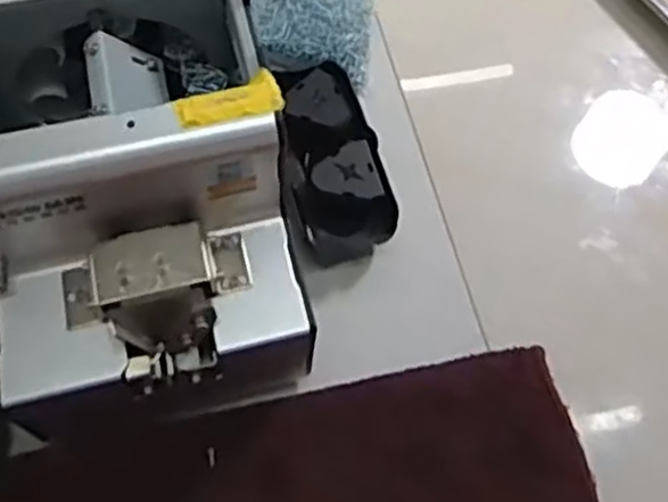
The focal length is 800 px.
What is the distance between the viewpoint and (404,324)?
1.354 ft

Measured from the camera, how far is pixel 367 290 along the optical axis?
0.42m

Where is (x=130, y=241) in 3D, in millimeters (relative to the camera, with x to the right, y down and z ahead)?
(-79, -5, 313)

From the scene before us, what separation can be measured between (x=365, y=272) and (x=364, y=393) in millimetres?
61

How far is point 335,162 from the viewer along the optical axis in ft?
1.38

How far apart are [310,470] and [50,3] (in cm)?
23.5

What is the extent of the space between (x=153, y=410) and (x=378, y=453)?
0.351 ft

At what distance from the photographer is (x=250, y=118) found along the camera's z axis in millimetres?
290

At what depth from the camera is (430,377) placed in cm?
40.3

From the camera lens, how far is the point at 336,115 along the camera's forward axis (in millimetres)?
428

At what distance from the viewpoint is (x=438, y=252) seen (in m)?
0.43

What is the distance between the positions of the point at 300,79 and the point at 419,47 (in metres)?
0.22

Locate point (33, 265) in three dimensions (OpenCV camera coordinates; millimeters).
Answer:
(-123, 5, 330)

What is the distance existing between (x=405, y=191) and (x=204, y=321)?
0.520 ft

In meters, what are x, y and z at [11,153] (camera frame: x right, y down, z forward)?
(-0.115, -0.036, 0.282)

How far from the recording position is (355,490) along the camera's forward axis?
0.38m

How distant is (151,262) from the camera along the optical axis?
0.31 m
